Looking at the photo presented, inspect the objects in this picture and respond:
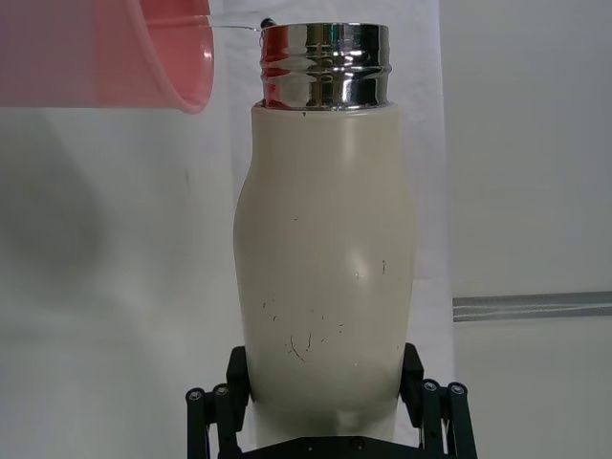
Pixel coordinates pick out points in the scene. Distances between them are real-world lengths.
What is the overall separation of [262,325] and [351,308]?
0.113 feet

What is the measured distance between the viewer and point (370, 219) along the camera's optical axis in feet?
0.390

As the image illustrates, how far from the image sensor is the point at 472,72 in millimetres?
664

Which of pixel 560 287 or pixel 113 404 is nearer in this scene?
pixel 113 404

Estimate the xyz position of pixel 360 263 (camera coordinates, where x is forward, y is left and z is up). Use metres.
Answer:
(0.121, -0.016, -0.009)

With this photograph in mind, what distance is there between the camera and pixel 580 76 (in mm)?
657

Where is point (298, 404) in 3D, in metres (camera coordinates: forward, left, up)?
(0.144, 0.004, -0.065)

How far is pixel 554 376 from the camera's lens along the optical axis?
2.367ft

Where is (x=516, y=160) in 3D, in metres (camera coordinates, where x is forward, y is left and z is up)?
(0.678, -0.375, 0.137)

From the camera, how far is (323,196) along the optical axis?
115 mm

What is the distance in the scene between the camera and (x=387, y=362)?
14.4 cm

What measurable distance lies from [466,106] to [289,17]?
0.347m

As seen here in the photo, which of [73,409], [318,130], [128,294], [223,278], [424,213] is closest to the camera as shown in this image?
[318,130]

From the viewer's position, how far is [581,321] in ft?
2.334

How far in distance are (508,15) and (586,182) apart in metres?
0.328

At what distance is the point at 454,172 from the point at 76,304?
2.109 feet

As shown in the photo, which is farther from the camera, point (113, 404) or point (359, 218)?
point (113, 404)

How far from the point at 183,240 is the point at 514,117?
625 millimetres

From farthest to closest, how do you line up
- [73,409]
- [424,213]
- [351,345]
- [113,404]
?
[424,213], [113,404], [73,409], [351,345]

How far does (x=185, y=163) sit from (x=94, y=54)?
25.7 cm

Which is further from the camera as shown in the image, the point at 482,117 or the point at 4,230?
the point at 482,117

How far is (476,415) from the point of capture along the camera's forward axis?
28.73 inches

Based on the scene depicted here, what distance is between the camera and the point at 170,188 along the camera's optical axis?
309 millimetres
